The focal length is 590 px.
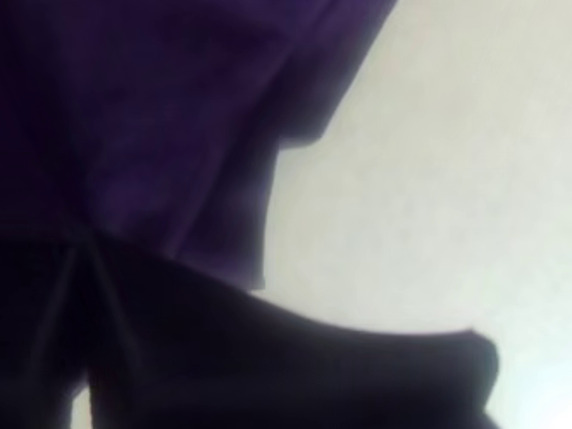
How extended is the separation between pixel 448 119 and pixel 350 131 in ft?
0.100

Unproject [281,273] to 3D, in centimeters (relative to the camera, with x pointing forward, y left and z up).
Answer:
(16.9, 0.1, -1.7)

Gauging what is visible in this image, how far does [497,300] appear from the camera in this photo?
181 millimetres

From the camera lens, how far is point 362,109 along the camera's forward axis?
164 millimetres

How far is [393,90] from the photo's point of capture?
0.164m

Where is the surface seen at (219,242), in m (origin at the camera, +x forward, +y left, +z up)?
(0.165, 0.018, -0.008)

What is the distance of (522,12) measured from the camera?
166 millimetres

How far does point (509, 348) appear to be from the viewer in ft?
0.608

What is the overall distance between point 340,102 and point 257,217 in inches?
1.54

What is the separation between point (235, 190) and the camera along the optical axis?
164mm

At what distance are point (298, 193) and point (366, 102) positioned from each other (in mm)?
31

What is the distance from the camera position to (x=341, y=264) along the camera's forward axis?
0.171 m

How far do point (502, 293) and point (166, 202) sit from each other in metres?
0.110

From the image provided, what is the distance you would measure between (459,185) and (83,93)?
0.112m

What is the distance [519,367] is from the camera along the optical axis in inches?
7.39

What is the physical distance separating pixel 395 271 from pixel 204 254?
57 mm

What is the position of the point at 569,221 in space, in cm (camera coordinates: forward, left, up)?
(18.1, -9.5, -0.7)

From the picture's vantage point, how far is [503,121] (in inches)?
6.74
